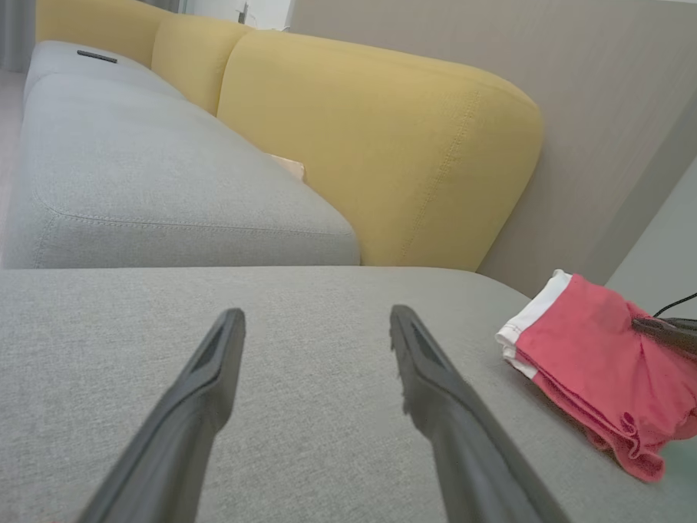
Operator: Compute the real length of the garment seen at x=637, y=391.
[a] 30 cm [b] 17 cm
Robot: b
Operator: closer to camera: the garment seen at x=637, y=391 or the yellow backrest seen at x=411, y=132?
[a] the yellow backrest [b] the garment
Robot: b
Operator: What is the distance between the camera and the grey sofa seat seen at x=12, y=366?
[a] 11 cm [b] 35 cm [c] 20 cm
Robot: c
